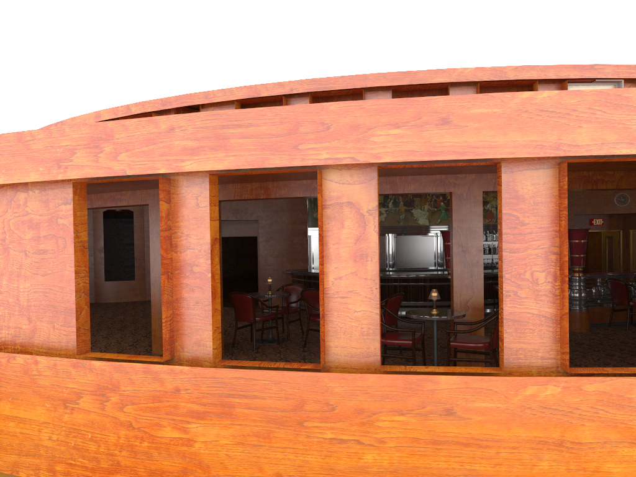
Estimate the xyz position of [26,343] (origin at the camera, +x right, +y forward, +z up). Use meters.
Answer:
(-2.65, 5.00, -0.89)

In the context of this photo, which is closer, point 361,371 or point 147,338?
point 361,371

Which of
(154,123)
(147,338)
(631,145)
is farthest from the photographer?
(147,338)

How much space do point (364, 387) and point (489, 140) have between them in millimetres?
1890

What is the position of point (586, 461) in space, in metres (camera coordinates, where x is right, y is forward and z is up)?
(1.79, 3.66, -1.43)

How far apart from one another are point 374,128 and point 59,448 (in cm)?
364

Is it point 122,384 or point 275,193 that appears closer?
point 122,384

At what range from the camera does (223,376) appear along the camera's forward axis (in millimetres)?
4075

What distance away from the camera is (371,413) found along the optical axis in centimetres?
384

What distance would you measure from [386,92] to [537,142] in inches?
131

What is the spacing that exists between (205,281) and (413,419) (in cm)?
188

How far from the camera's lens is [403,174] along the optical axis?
6.27 m

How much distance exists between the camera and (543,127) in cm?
365

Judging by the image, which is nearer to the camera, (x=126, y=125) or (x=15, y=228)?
(x=126, y=125)

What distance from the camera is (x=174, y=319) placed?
442cm

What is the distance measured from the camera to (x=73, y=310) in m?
4.76

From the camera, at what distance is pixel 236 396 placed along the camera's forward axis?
160 inches

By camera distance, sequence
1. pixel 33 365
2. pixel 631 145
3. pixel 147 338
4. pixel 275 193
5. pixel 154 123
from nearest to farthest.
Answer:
pixel 631 145
pixel 154 123
pixel 33 365
pixel 275 193
pixel 147 338

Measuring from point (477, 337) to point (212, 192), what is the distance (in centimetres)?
338

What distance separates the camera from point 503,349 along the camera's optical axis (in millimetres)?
3768

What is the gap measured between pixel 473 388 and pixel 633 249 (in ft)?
48.5

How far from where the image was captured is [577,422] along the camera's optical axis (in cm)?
366

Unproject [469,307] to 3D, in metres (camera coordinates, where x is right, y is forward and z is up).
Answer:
(1.75, 6.34, -0.71)
